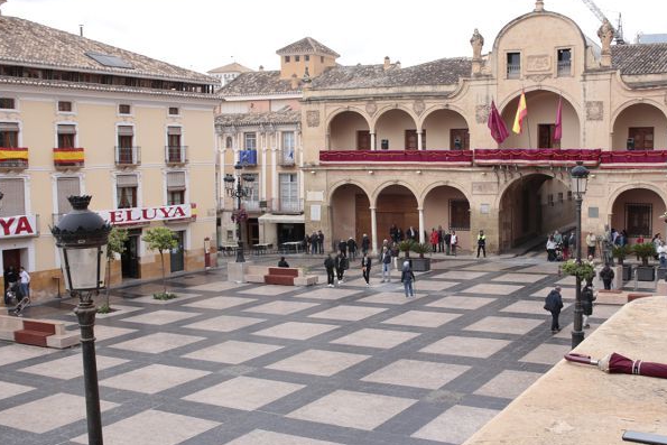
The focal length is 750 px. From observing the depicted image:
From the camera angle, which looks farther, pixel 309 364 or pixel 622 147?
pixel 622 147

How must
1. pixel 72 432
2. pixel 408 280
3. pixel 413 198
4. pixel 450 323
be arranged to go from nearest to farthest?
pixel 72 432 → pixel 450 323 → pixel 408 280 → pixel 413 198

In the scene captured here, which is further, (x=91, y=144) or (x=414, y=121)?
(x=414, y=121)

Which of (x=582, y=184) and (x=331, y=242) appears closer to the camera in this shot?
(x=582, y=184)

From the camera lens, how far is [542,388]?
453 centimetres

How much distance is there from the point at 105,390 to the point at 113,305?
10.5 metres

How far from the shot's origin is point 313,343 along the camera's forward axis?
701 inches

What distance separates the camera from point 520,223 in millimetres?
37411

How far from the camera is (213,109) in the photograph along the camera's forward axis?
34.2m

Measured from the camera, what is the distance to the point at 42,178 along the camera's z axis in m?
27.6

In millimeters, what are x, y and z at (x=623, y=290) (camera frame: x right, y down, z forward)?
(9191, 2161, 23085)

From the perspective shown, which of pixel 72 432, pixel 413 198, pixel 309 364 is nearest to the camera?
pixel 72 432

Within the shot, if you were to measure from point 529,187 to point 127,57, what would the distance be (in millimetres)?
20447

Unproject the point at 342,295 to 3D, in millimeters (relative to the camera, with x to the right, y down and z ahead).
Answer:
(319, 2398, 24657)

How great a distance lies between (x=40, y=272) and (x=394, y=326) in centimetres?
1433

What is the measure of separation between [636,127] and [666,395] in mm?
30891

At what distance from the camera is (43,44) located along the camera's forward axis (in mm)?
29465

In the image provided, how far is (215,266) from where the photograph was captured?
1344 inches

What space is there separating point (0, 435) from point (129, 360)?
4677mm

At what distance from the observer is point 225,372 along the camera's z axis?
15.7 metres

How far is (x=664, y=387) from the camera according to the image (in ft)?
14.3

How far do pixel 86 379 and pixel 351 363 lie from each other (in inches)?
423

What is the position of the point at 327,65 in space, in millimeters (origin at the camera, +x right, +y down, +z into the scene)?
(-341, -11042, 52721)
